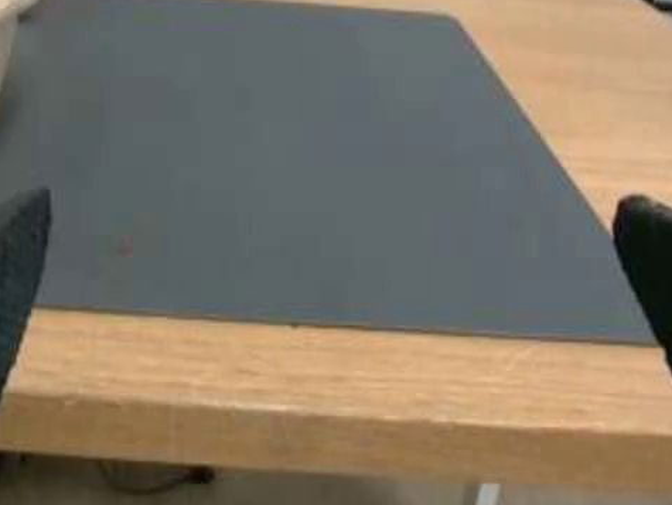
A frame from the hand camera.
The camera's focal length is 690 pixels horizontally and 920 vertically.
[INFO] depth reading for point (628, 318) (meters): 0.273
[INFO] camera depth of point (276, 272) (meters): 0.275
[INFO] distance from point (628, 318) to point (320, 402) (meters): 0.127
[INFO] depth excess of point (24, 28) over point (633, 355) (meters): 0.204
[INFO] point (320, 402) observed depth (meters): 0.224
[INFO] point (236, 187) observed depth (meters): 0.324
